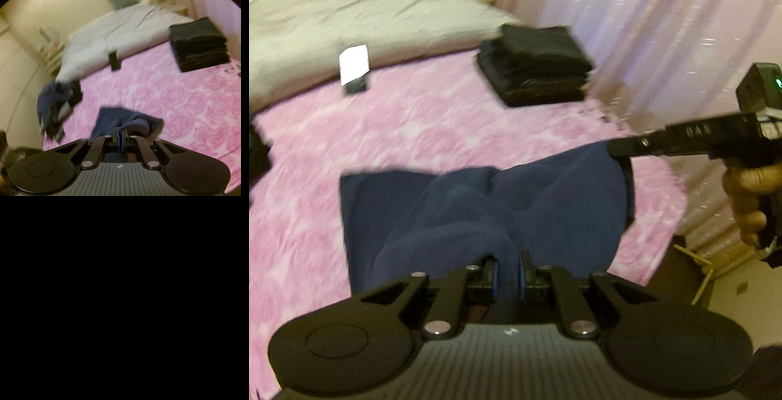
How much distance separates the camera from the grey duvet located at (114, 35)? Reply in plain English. The grey duvet located at (114, 35) has a depth from the camera of 0.995m.
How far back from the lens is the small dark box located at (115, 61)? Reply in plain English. In this image, the depth of the small dark box located at (115, 61) is roughly 0.783m.
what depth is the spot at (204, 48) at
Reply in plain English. From where the picture was taken, the spot at (204, 48) is about 0.398m away.
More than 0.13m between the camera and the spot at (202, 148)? Yep
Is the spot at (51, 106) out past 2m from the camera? Nope
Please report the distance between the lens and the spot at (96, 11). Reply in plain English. Along the camera's viewing axis, the spot at (96, 11) is 1.301m out.
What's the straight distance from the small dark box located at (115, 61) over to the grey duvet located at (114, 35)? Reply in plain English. The distance of the small dark box located at (115, 61) from the grey duvet located at (114, 35) is about 0.448m.
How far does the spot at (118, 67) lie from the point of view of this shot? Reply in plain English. The distance between the camera and the spot at (118, 67) comes out to 0.775m.
